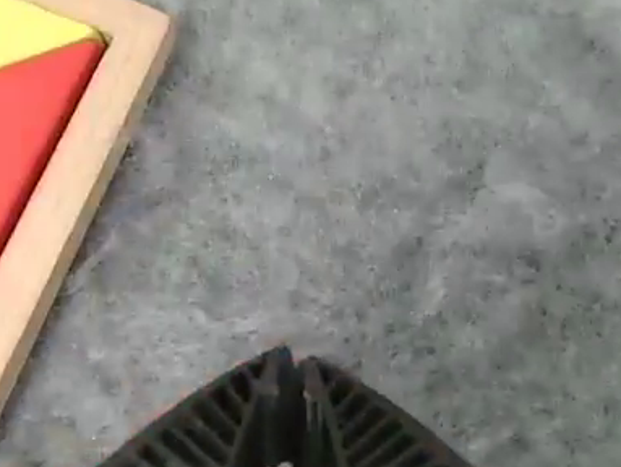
**Estimate, in the real 3D scene, the distance from the surface at (440, 268) to the surface at (197, 190).**
Approximately 5.5cm

**Based on this photo, what's the distance between the surface at (93, 124) and the surface at (490, 386)?**
Approximately 9.8cm

**Estimate the camera's range to the surface at (227, 346).**
Approximately 15.1cm

**From the camera's point of view, is the surface at (93, 124) more than 30cm away?**
No

**Estimate depth: the surface at (490, 386).**
Approximately 15.3cm

